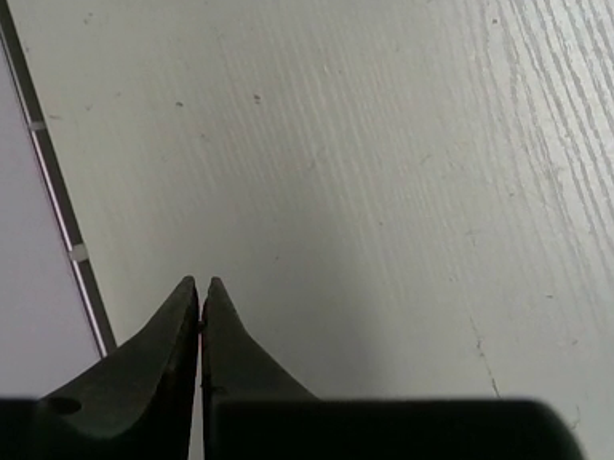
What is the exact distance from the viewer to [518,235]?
0.814ft

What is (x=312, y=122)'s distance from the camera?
0.26m

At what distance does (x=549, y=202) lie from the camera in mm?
245

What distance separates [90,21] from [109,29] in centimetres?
1.1

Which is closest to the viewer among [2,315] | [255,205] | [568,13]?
[568,13]

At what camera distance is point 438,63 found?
24.7 centimetres

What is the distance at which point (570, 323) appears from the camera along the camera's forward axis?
9.76 inches

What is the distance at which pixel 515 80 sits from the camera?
24.2 cm

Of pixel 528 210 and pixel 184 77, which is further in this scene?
pixel 184 77

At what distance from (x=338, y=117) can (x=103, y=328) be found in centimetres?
14.6

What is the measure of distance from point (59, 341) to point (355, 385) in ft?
0.47

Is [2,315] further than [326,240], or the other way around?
[2,315]

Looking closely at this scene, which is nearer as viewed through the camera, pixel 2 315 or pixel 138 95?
pixel 138 95

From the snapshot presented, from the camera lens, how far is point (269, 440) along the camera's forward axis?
3.2cm

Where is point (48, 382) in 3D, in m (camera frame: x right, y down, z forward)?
(-0.127, 0.075, 0.295)

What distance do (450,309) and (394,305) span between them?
0.071 feet

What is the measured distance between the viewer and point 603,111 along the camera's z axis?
238 mm

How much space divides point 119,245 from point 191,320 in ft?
0.59

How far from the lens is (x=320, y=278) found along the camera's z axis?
265mm

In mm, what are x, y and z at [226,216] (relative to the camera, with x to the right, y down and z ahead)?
(-35, -6, 271)

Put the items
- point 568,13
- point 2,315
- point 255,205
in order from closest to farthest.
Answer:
point 568,13, point 255,205, point 2,315

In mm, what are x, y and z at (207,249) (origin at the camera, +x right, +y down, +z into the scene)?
(-44, 9, 274)

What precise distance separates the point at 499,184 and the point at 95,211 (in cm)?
17.5
